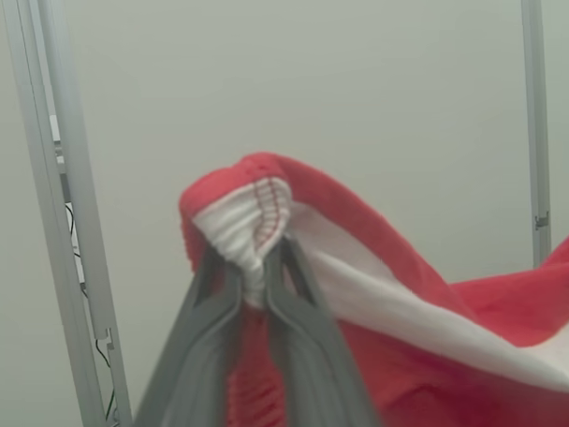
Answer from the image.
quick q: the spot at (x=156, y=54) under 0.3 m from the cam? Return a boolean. false
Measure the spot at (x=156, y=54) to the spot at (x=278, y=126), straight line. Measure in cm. 24.6 cm
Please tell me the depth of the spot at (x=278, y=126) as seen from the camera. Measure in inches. 32.8 in
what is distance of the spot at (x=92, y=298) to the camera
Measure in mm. 676 mm
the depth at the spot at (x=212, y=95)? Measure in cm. 76.7 cm
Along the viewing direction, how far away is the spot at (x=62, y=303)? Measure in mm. 650 mm
